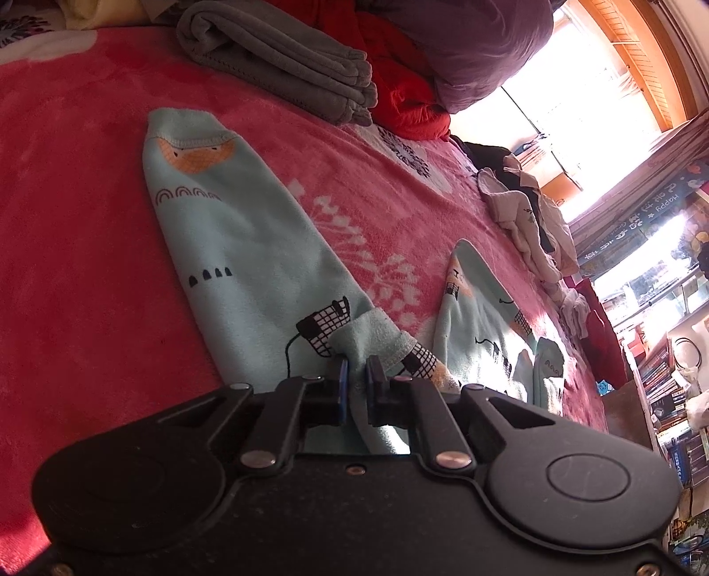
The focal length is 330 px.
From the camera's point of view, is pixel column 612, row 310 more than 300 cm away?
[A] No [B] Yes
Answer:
A
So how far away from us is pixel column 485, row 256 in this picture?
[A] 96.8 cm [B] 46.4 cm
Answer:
B
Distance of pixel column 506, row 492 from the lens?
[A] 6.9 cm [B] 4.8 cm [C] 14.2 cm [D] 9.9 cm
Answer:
B
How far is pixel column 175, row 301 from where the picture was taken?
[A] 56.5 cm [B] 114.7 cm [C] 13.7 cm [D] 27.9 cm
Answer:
C
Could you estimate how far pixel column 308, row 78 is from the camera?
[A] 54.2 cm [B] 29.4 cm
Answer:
B
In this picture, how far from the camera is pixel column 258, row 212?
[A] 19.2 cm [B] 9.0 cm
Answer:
A
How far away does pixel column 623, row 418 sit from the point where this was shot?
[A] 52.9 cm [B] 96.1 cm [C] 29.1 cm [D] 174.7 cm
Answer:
B
